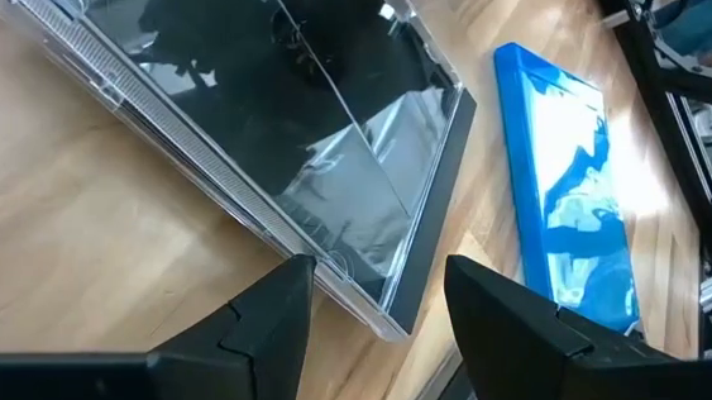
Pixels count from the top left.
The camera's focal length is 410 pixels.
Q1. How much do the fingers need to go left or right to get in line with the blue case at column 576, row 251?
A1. 129 millimetres to the right, approximately.

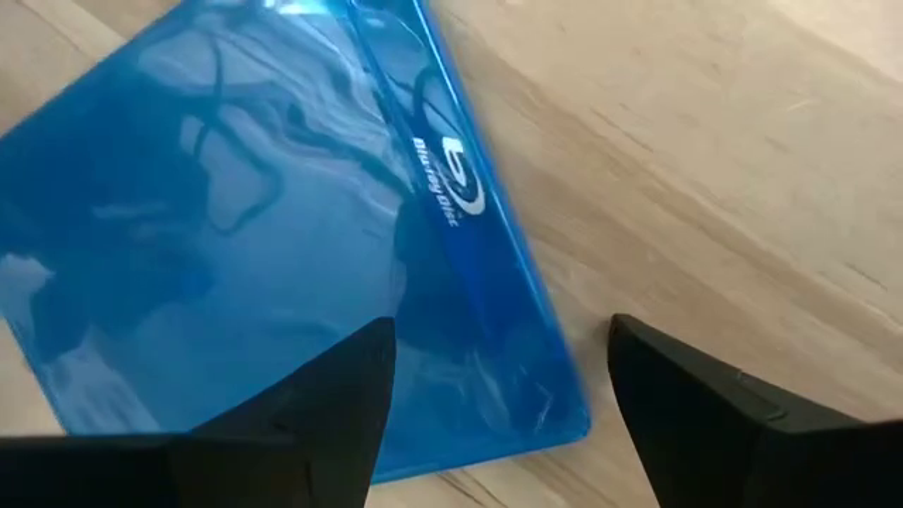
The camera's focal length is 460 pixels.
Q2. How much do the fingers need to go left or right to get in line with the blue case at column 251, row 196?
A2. 69 millimetres to the left, approximately.

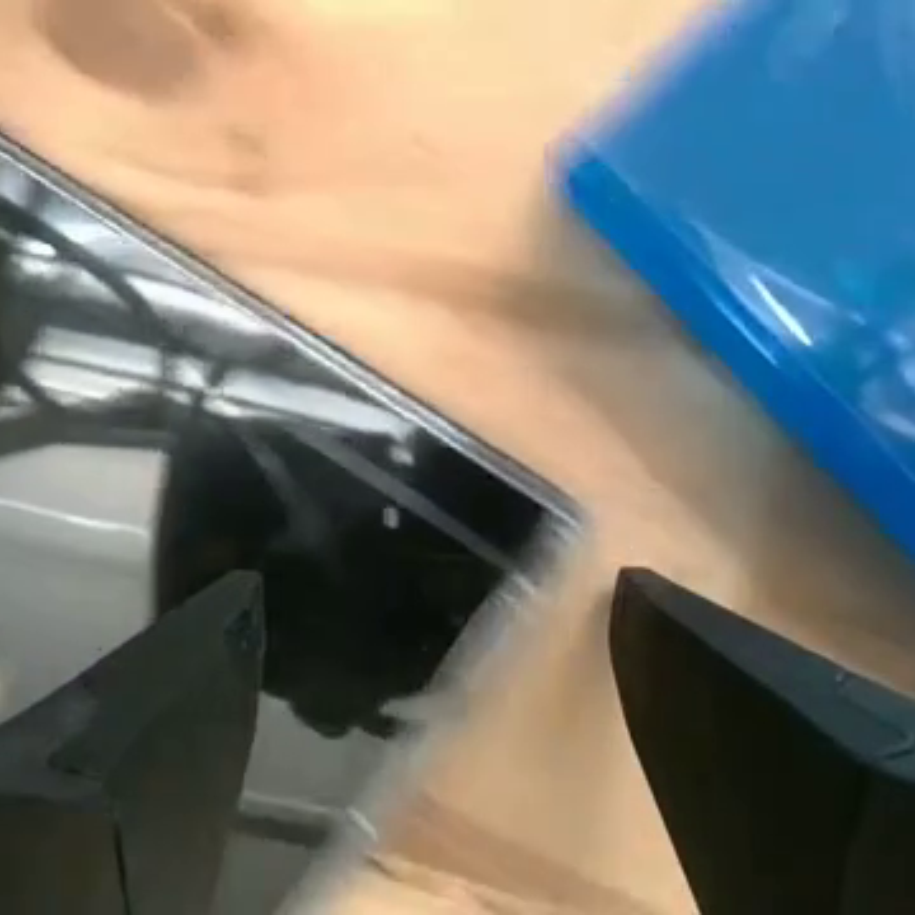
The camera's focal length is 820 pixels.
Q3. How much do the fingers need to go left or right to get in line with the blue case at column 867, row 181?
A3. 48 millimetres to the right, approximately.

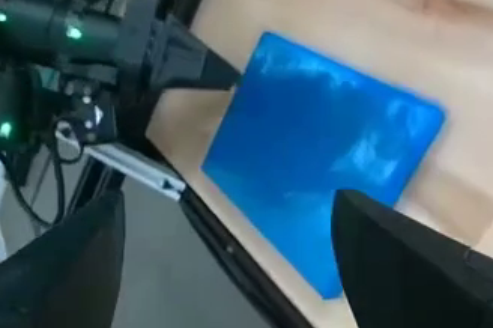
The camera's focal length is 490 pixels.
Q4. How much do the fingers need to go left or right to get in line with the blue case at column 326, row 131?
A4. 93 millimetres to the right, approximately.

